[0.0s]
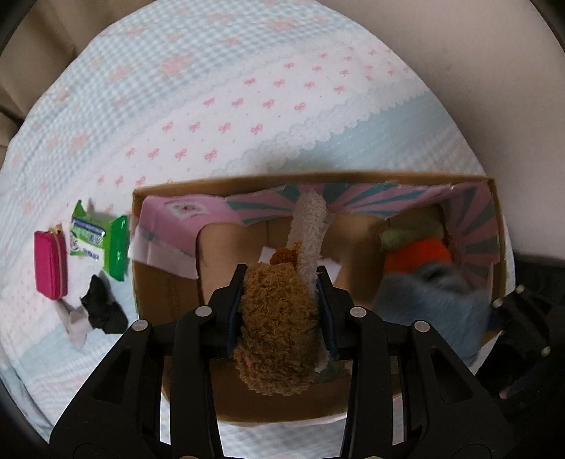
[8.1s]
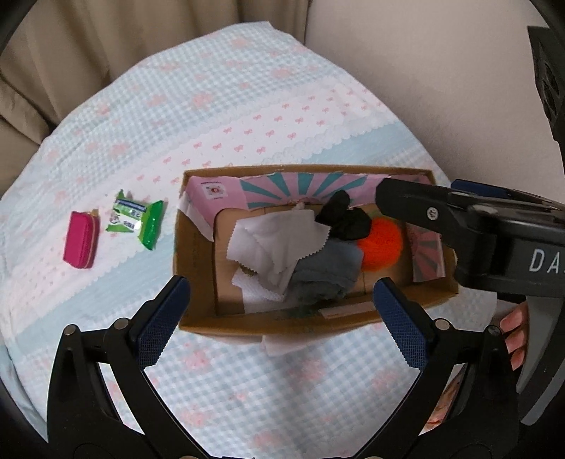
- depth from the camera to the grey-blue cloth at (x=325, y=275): 0.22 meters
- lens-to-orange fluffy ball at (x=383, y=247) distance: 0.23 meters
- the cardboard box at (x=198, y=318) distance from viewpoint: 0.20 meters
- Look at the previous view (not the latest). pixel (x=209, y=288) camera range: 0.20 meters
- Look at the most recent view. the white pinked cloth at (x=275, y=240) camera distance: 0.23 meters
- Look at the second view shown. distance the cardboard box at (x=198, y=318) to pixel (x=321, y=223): 0.17 meters
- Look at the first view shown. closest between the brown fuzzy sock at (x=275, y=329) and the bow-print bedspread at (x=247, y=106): the brown fuzzy sock
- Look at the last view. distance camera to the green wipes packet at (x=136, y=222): 0.26 meters
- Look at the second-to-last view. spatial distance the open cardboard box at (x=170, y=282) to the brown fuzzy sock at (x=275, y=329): 0.11 meters
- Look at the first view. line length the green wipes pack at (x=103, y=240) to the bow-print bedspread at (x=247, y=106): 0.22 meters
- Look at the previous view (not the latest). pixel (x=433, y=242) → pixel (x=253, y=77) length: 0.27 meters
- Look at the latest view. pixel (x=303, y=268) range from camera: 0.22 meters
